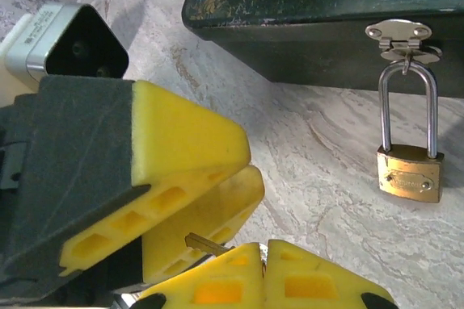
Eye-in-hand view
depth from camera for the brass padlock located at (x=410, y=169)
15 centimetres
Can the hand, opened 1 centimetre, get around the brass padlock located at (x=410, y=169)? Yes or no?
No
